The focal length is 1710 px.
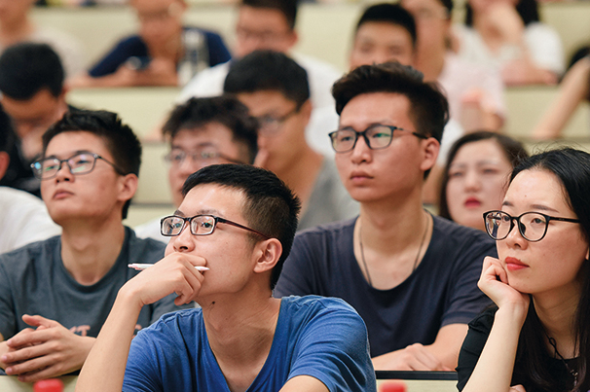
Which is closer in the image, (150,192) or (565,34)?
(150,192)

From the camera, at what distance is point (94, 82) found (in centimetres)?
901

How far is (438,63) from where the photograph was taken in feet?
26.5

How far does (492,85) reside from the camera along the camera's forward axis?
799cm

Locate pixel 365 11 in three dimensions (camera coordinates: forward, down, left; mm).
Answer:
(7125, -770, -294)

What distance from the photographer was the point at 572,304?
332 cm

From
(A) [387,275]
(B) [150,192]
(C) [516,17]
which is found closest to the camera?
(A) [387,275]

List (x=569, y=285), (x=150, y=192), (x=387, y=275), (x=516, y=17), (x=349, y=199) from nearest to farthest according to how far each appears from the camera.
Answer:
(x=569, y=285)
(x=387, y=275)
(x=349, y=199)
(x=150, y=192)
(x=516, y=17)

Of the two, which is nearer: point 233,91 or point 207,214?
point 207,214

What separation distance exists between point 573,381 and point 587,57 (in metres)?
4.89

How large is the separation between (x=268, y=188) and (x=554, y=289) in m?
0.61

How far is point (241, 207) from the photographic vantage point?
3.39m

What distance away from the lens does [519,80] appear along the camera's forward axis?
890 centimetres

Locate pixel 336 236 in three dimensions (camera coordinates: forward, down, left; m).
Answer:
(4.73, 0.11, -0.11)

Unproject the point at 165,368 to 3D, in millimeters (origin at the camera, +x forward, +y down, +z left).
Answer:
(3425, 345, 260)

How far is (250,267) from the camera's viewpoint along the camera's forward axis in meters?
3.37

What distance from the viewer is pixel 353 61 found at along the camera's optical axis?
708 cm

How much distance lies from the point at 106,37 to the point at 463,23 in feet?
7.51

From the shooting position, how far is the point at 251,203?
342 centimetres

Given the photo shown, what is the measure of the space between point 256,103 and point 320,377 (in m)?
3.06

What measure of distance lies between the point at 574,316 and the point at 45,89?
4.16 metres

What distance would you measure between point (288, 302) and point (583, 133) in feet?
15.8

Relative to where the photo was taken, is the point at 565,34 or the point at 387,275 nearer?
the point at 387,275
